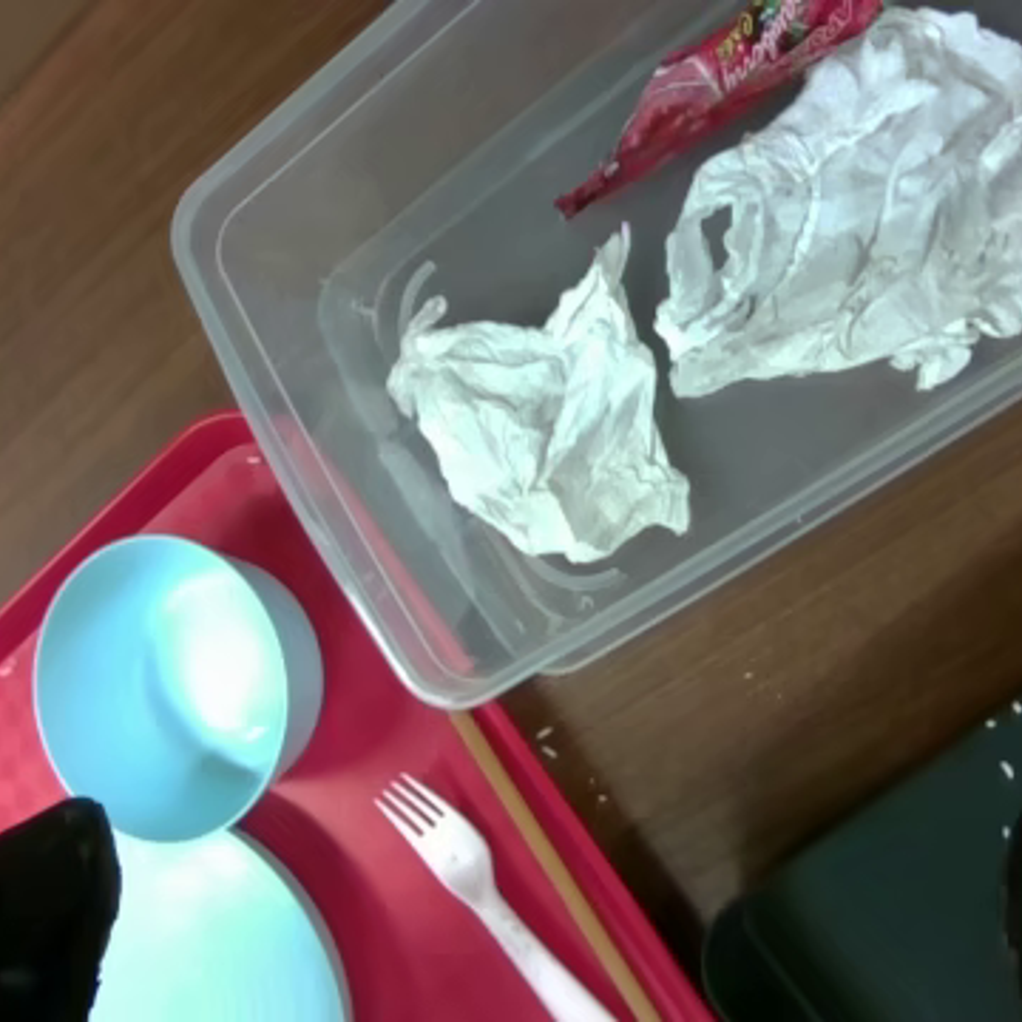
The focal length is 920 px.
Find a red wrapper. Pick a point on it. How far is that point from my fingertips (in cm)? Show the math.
Where the fingertips would meet: pixel (554, 846), depth: about 9.5 cm
Red wrapper: pixel (796, 41), depth: about 31.0 cm
Forward = object depth - fingertip depth = 31.0 - 9.5 = 21.5 cm
Right of the fingertips: about 8.1 cm
Down from the fingertips: about -19.3 cm
Straight-line distance = sqrt(forward^2 + right^2 + down^2) = sqrt(21.5^2 + 8.1^2 + (-19.3)^2) = 30.0 cm
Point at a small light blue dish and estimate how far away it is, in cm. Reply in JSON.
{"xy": [177, 648], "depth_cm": 39.9}
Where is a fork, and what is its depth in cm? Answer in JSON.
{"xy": [435, 827], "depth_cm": 35.9}
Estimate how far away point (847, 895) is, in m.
0.317
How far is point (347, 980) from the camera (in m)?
0.375
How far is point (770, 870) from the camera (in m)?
0.328
